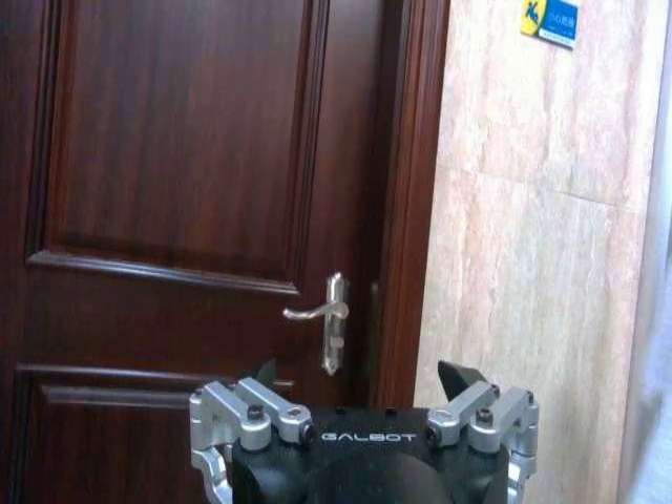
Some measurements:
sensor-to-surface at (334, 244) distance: 64.5 centimetres
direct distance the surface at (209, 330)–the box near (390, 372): Not in the image
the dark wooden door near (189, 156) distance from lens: 58.3 centimetres
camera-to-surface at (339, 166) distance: 64.5 centimetres
